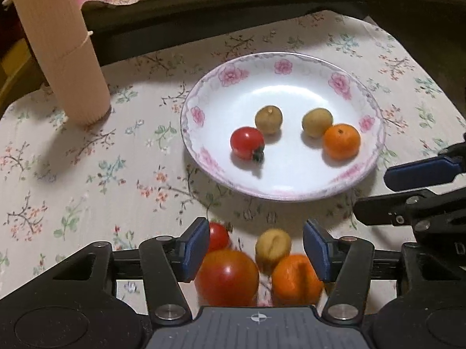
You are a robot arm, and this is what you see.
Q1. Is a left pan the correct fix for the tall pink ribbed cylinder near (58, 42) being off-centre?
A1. yes

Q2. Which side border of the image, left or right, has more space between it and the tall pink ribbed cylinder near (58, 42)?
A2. right

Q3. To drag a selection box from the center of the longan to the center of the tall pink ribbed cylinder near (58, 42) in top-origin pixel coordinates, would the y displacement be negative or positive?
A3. negative

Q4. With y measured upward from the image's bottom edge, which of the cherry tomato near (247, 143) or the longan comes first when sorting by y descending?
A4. the cherry tomato

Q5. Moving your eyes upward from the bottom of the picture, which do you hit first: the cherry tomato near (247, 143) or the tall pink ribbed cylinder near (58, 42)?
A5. the cherry tomato

